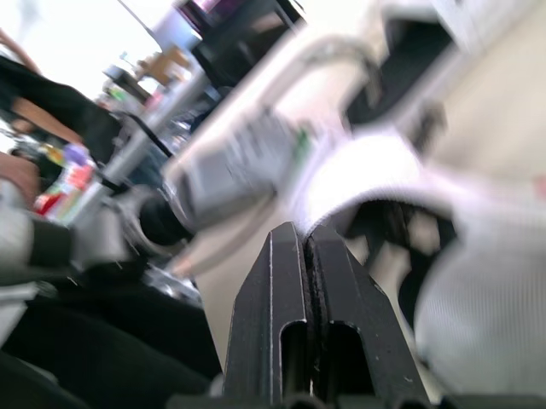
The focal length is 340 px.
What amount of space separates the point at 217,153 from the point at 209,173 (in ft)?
0.05

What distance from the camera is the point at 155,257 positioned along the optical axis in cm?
30.5

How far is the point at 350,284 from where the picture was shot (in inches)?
2.60

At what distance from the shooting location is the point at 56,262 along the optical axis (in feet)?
0.95

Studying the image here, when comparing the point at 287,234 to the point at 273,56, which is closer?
the point at 287,234

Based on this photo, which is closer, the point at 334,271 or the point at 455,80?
the point at 334,271

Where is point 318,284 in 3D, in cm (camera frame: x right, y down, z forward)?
(0.9, 1.5, 6.7)

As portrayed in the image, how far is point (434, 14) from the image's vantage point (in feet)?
0.93

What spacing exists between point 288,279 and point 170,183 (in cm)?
22.7

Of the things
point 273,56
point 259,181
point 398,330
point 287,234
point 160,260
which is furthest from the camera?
point 273,56

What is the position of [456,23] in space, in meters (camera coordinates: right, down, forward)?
(0.158, -0.158, 0.278)

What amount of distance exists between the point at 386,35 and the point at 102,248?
348mm

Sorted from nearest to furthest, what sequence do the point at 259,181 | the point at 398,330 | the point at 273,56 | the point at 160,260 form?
the point at 398,330
the point at 259,181
the point at 160,260
the point at 273,56

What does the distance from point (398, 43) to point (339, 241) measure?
33.7cm

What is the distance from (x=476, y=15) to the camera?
0.907 ft

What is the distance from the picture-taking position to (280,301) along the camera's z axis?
0.06 m

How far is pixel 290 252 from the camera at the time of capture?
0.07 meters

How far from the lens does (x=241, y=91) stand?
0.68m

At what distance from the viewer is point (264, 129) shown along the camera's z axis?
23.2 cm

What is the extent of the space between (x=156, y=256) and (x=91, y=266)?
5.7 centimetres

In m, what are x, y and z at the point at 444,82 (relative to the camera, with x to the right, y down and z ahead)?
(0.153, -0.112, 0.291)

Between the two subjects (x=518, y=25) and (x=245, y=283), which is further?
(x=518, y=25)

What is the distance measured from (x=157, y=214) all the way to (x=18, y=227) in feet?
0.37
